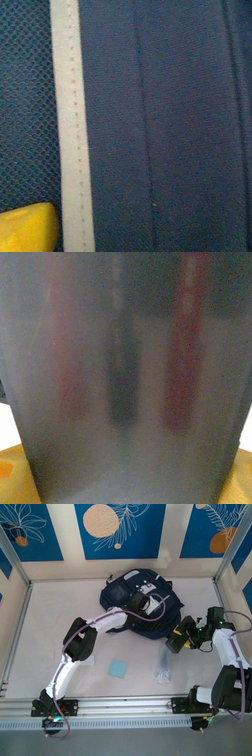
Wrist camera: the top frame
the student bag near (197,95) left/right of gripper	right
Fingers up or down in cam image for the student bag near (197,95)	up
